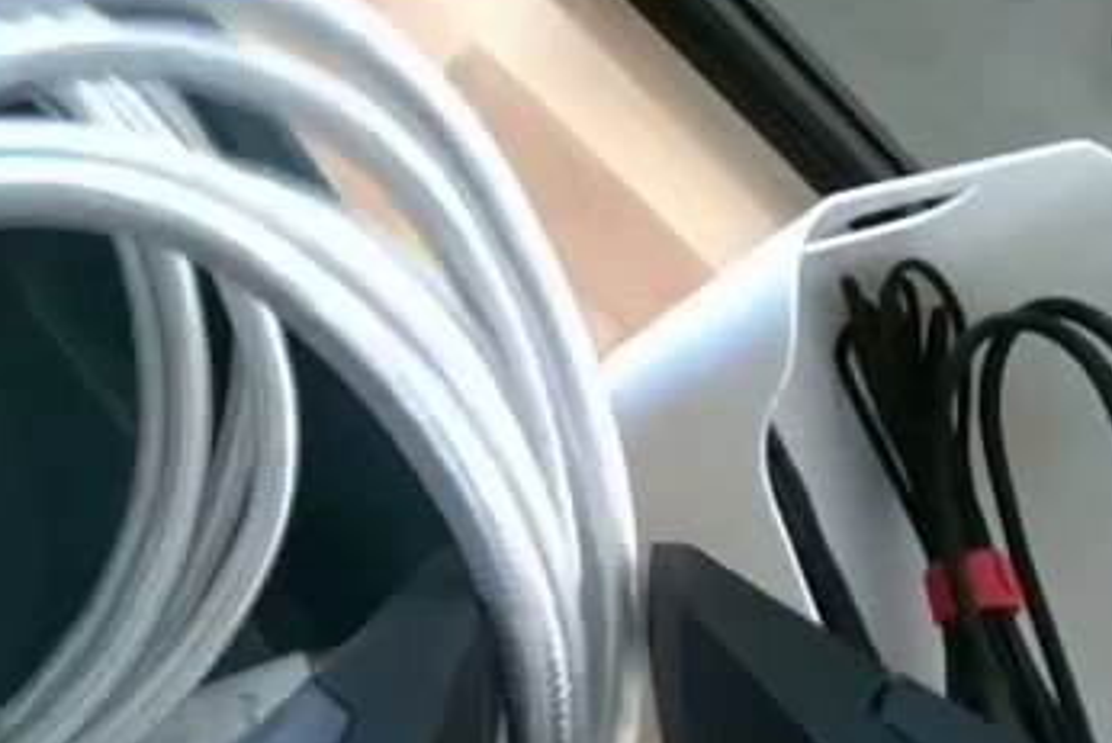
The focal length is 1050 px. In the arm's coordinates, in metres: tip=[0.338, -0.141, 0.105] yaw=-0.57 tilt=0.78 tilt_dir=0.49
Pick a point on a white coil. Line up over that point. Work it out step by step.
White coil: pixel (544, 606)
Spot straight below the gripper: (589, 604)
Error right in the picture ≈ -0.008 m
Error up in the picture ≈ -0.001 m
Picture right, in the arm's axes = (cos(yaw), sin(yaw)) = (cos(-0.57), sin(-0.57)) = (0.842, -0.540)
Picture up, in the arm's axes = (-sin(yaw), cos(yaw)) = (0.540, 0.842)
Move = error right · picture right + error up · picture up = -0.008 · (0.842, -0.540) + (-0.001) · (0.540, 0.842) = (-0.007, 0.003) m
Target = tip + move = (0.338, -0.141) + (-0.007, 0.003) = (0.331, -0.138) m
Distance to move = √((-0.007)² + 0.003²) = 0.008 m
Lined up to begin with (within 0.02 m)? 0.008 < 0.02, so yes
